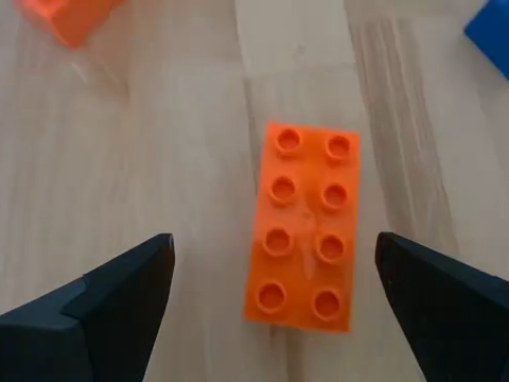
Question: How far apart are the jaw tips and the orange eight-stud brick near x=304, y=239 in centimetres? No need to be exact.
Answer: roughly 1 centimeter

